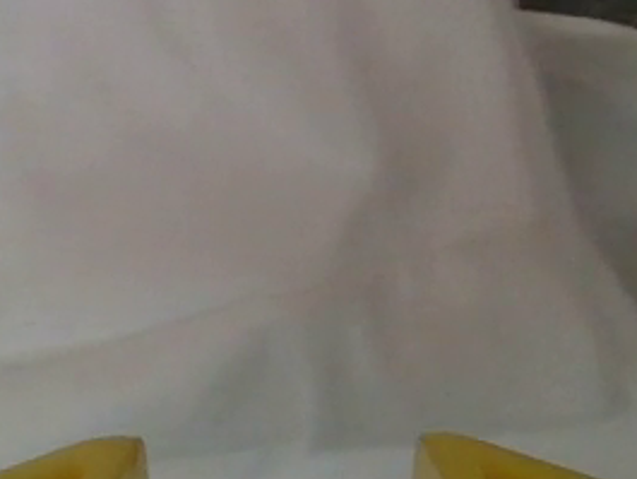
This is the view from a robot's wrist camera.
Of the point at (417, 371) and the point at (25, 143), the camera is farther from the point at (25, 143).
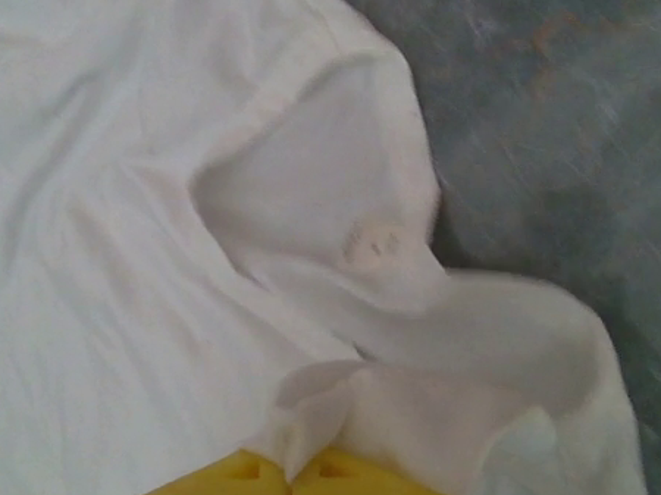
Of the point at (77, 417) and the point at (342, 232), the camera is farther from the point at (77, 417).
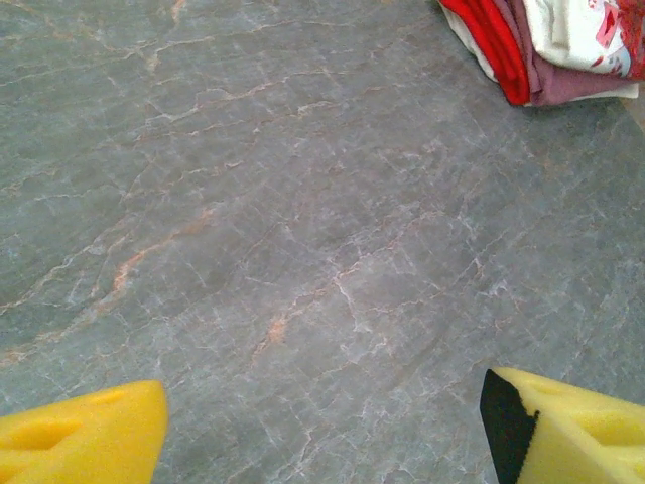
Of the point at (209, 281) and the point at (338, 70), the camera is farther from the point at (338, 70).
